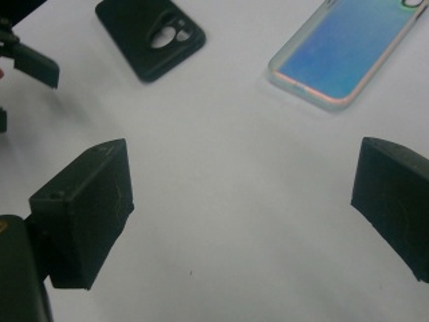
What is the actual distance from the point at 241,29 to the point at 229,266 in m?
0.215

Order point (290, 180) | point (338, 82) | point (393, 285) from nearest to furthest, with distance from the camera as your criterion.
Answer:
point (393, 285)
point (290, 180)
point (338, 82)

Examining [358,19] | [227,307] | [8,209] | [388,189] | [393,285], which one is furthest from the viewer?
[8,209]

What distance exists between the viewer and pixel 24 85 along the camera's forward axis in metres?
0.354

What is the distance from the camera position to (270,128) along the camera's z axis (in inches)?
8.70

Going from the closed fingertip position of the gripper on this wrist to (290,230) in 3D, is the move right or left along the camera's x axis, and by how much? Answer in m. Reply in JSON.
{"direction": "right", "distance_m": 0.036}

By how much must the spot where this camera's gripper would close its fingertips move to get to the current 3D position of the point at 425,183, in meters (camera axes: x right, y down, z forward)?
(0.041, -0.001, -0.041)

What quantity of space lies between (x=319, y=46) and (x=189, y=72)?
0.384 feet

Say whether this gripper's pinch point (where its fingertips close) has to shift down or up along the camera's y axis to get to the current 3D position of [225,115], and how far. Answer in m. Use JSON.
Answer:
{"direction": "up", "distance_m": 0.043}

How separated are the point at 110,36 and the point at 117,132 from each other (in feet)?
0.460

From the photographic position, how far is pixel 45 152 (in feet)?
0.950

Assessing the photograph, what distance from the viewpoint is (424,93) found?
195 millimetres

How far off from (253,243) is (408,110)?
0.452 ft

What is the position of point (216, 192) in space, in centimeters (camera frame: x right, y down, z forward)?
(0.2, 2.3, 21.1)

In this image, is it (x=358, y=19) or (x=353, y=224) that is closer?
(x=353, y=224)

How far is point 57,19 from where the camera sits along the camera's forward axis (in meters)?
0.401

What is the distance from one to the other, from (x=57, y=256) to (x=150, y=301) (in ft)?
0.460

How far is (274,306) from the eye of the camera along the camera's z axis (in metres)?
0.168

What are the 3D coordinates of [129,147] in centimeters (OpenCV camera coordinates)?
(-7.4, -1.1, 25.7)

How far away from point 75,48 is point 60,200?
0.349m

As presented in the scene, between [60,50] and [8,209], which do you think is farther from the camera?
[60,50]

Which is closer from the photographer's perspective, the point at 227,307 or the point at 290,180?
the point at 227,307

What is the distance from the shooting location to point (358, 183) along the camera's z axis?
0.098m

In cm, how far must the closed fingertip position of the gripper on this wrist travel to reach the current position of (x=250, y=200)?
9.2

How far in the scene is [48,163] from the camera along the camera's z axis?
28.1cm

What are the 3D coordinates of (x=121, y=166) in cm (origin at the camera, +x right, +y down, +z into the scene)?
(-2.9, 0.2, 9.1)

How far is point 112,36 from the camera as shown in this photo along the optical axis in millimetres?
326
